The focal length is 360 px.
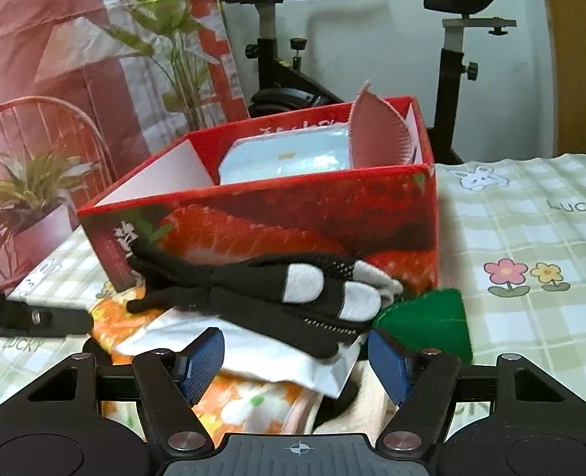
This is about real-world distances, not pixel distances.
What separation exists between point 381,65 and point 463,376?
52.03 inches

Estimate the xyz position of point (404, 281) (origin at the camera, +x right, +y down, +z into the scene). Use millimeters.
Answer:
(77, 30, 243)

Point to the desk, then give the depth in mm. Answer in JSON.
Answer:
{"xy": [558, 258], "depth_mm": 273}

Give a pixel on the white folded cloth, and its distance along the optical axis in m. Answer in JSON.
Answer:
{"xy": [264, 354], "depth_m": 0.194}

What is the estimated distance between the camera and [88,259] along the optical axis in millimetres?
515

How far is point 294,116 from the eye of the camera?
0.428m

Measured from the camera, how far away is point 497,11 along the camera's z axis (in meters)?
0.885

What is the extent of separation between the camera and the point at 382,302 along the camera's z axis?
22.1 centimetres

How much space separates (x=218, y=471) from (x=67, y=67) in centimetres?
84.0

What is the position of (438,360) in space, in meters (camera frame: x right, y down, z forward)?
(0.038, 0.032, 0.086)

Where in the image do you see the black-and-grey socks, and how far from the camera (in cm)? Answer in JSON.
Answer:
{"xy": [264, 293], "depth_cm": 23.7}

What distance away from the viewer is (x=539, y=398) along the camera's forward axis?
65 millimetres

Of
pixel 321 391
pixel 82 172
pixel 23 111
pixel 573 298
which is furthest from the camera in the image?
pixel 82 172

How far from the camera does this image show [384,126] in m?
0.269

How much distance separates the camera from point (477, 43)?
3.220ft

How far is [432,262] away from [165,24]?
0.929m

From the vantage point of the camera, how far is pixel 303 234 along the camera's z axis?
0.244 m

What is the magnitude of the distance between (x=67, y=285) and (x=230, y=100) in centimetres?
77.8

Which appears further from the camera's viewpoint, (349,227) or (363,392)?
(349,227)

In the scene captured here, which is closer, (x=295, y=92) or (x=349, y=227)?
(x=349, y=227)

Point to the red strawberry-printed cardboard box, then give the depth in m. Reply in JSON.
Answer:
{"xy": [293, 219], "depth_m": 0.239}
